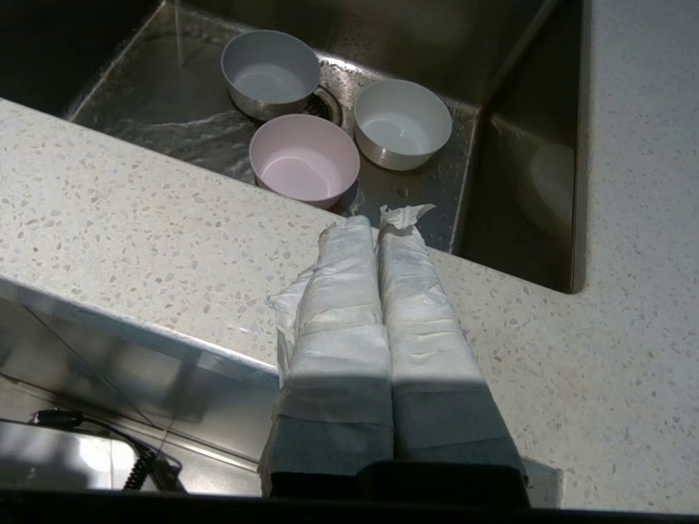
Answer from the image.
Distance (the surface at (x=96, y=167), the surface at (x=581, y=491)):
30 centimeters.
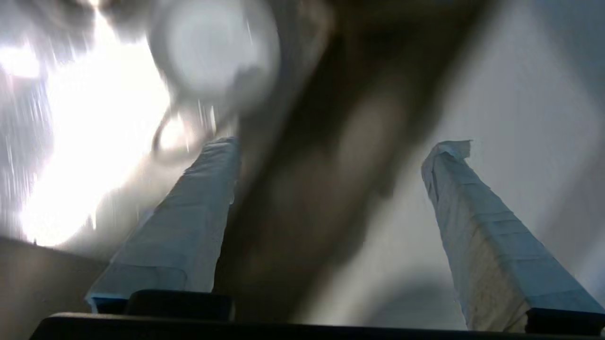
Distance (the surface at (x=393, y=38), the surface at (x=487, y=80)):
10 centimeters.
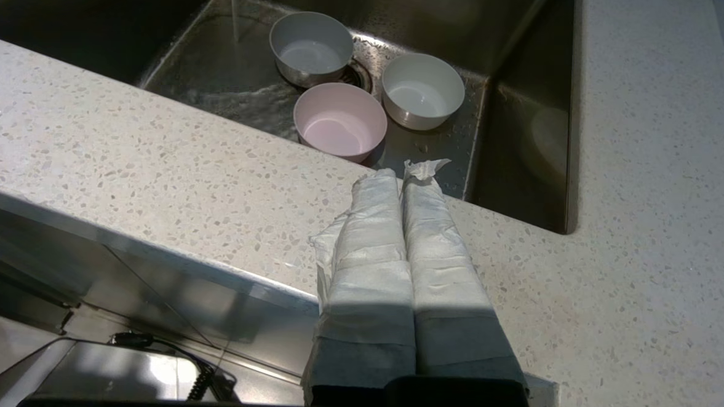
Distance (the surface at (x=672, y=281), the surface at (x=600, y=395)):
10 centimeters.
